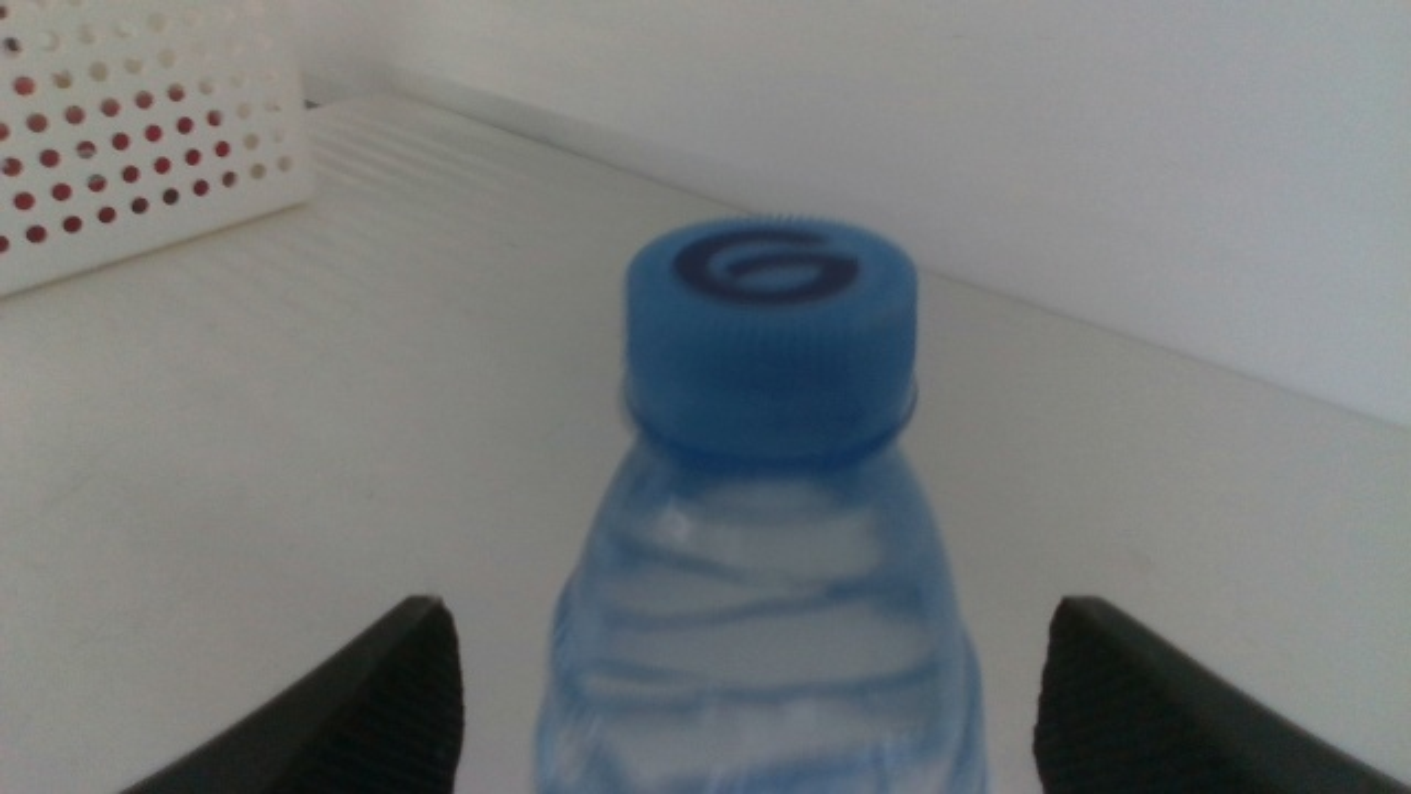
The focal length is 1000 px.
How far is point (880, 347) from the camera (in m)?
0.418
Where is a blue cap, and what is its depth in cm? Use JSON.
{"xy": [772, 298], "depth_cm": 45.0}
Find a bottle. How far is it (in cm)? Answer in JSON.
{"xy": [761, 658], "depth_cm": 28.0}
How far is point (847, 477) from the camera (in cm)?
35.0
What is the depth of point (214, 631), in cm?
28.7
